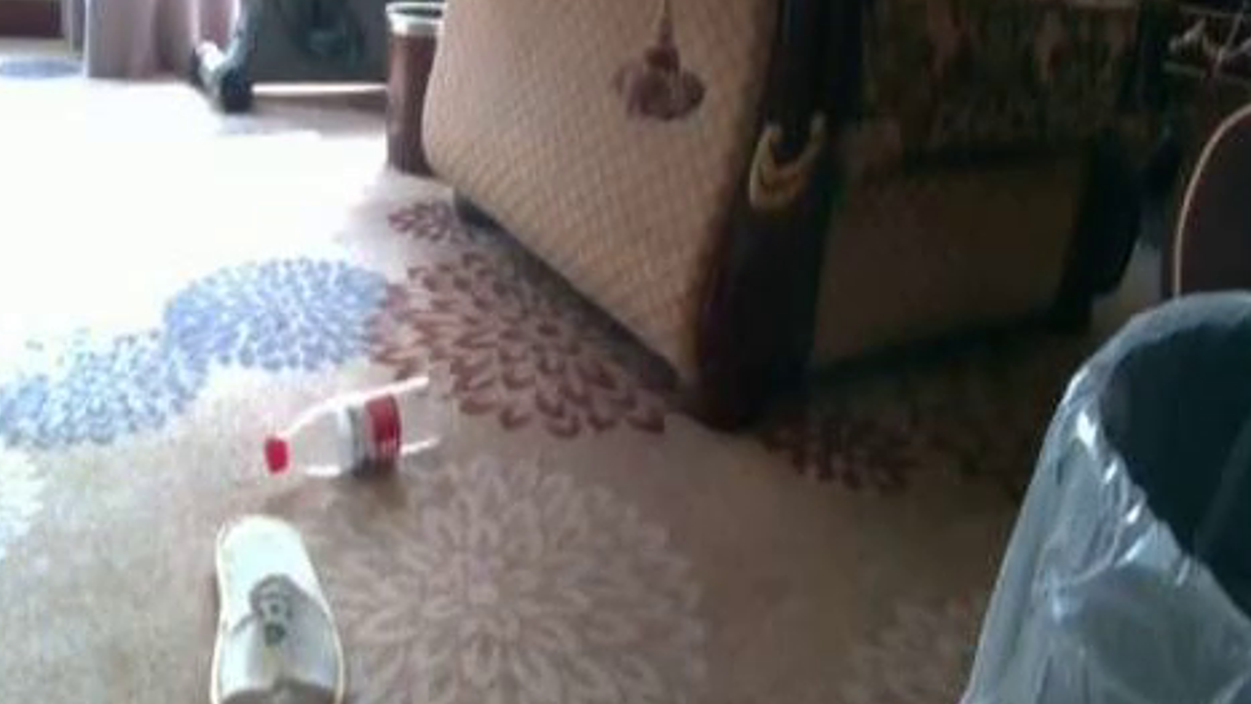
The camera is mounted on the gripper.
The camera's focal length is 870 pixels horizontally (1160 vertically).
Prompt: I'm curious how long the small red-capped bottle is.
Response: 8.1 inches

